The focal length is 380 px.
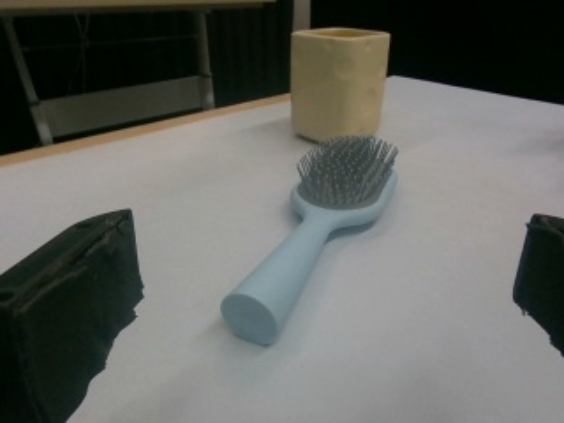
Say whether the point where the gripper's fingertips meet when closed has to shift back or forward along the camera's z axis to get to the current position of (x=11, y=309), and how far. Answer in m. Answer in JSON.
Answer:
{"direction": "back", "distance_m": 0.058}

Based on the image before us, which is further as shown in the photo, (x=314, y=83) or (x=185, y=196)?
(x=314, y=83)

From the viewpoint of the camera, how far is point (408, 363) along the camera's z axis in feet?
0.586

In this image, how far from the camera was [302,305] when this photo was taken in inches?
8.37

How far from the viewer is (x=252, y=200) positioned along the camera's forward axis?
317mm

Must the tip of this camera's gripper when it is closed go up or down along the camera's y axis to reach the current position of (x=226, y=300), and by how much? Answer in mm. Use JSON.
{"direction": "down", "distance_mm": 35}

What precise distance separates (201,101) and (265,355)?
1.915m

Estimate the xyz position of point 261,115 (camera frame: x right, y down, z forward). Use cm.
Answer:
(-2.7, -13.1, 52.3)

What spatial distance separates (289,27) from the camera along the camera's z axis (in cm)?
255.3

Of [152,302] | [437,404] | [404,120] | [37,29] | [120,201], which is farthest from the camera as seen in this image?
[37,29]

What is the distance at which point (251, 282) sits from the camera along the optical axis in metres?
0.185

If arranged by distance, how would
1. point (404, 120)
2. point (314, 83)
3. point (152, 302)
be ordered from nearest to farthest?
point (152, 302) → point (314, 83) → point (404, 120)

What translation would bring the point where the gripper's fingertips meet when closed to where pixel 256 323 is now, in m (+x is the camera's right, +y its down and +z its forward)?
(-0.024, 0.045, 0.068)

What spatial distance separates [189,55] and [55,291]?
223.2 cm

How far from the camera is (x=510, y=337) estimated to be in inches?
7.51

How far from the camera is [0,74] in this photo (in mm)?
1439

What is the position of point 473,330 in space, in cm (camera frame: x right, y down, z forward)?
(9.9, 6.2, 19.6)

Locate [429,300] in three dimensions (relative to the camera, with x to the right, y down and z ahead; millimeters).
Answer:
(83, 50, 214)

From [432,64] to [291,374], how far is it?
0.859 metres

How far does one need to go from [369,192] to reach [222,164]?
0.166 meters

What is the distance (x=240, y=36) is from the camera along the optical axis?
7.857 feet

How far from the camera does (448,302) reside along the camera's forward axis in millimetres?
213

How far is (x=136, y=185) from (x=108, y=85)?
1.750 meters

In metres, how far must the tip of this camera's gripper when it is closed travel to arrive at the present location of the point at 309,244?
0.115

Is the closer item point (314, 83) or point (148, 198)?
point (148, 198)

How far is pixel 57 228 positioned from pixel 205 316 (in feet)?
0.492
